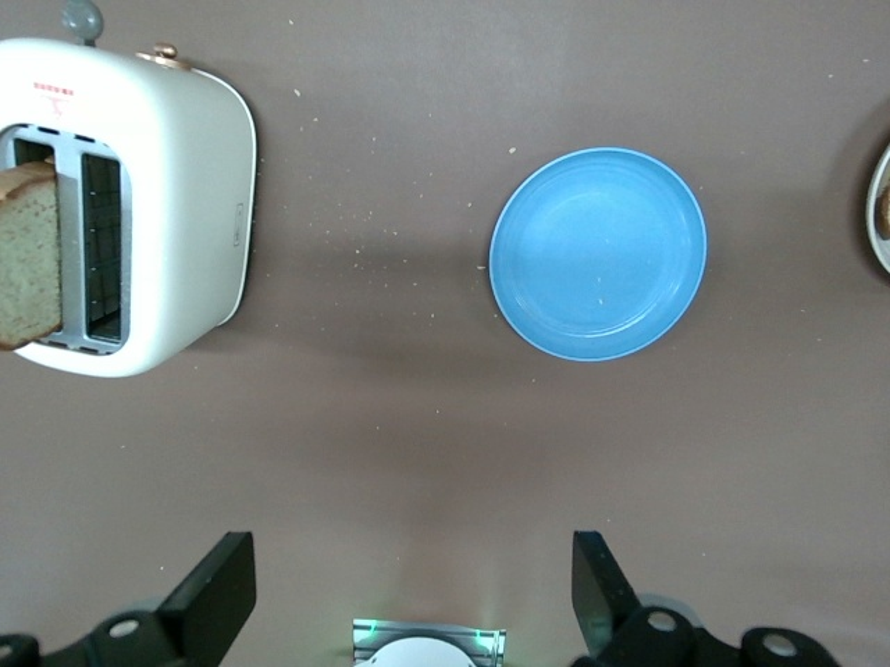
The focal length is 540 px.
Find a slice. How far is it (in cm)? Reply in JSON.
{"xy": [28, 250], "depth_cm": 33.5}
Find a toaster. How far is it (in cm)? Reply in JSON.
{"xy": [168, 182], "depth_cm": 35.1}
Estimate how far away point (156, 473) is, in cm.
61.2
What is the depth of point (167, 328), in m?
0.391
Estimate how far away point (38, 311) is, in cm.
35.5
